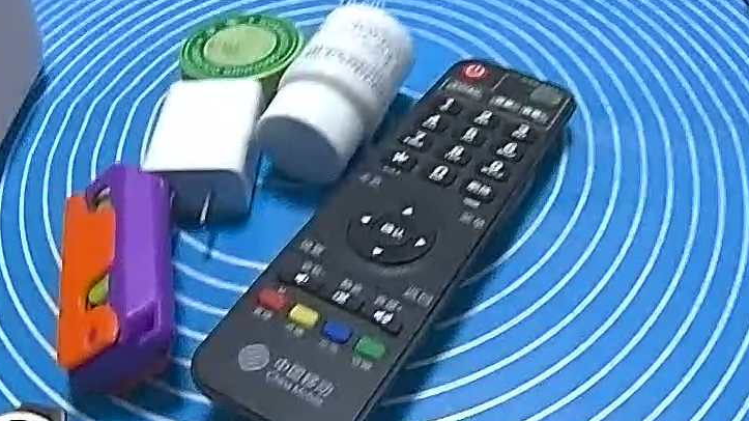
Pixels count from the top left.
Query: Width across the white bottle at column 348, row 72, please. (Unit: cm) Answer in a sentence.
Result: The white bottle at column 348, row 72 is approximately 3.5 centimetres in width.
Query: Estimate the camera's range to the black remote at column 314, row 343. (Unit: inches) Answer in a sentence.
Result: The black remote at column 314, row 343 appears at a camera distance of 7.9 inches.
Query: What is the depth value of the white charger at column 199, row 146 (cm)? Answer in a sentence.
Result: The z-distance from the camera to the white charger at column 199, row 146 is 24.7 centimetres.
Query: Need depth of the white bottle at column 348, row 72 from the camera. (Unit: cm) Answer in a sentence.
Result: The camera is separated from the white bottle at column 348, row 72 by 24.6 centimetres.
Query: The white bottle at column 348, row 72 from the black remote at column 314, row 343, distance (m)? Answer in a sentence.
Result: The distance from the white bottle at column 348, row 72 to the black remote at column 314, row 343 is 0.098 metres.
